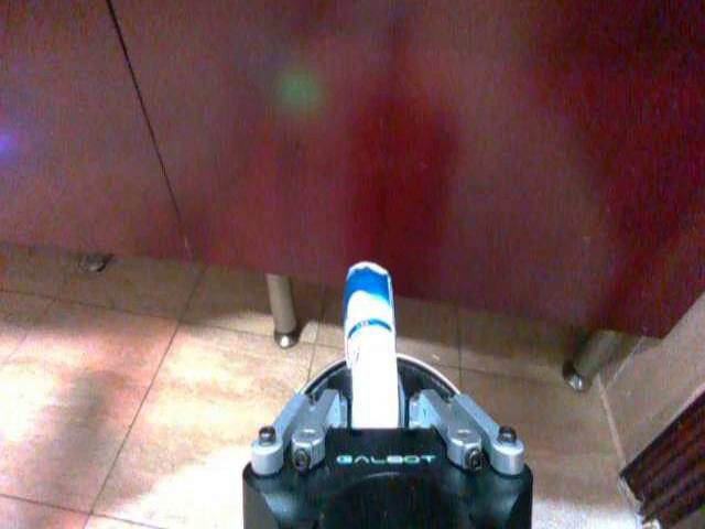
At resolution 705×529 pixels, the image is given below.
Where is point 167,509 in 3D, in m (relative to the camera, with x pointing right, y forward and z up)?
(-0.325, 0.620, -0.310)

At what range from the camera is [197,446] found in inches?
26.64

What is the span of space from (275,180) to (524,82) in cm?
30.6

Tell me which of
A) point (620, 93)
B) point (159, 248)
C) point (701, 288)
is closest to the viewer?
point (620, 93)

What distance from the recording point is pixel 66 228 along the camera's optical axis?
1.912 feet

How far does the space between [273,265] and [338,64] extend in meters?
0.27

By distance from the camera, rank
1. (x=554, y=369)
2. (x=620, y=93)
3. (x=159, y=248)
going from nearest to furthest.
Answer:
1. (x=620, y=93)
2. (x=159, y=248)
3. (x=554, y=369)

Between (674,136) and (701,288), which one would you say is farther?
(701,288)

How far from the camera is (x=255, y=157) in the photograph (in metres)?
0.46

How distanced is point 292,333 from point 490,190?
49.6cm

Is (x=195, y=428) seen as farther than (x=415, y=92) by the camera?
Yes

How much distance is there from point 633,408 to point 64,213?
3.182 feet

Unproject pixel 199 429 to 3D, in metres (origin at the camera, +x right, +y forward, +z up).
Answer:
(-0.301, 0.695, -0.229)

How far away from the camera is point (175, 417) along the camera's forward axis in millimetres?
707

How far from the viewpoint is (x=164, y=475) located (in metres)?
0.65

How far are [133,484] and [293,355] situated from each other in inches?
13.25

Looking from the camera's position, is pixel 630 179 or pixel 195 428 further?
pixel 195 428

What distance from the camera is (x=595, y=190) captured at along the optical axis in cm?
41.2

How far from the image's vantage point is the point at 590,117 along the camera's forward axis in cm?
36.8

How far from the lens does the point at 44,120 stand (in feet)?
1.56

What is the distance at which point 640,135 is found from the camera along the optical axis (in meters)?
0.37

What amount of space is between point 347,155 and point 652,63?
0.31 meters

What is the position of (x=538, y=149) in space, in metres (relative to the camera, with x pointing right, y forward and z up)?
(0.206, 0.395, 0.103)
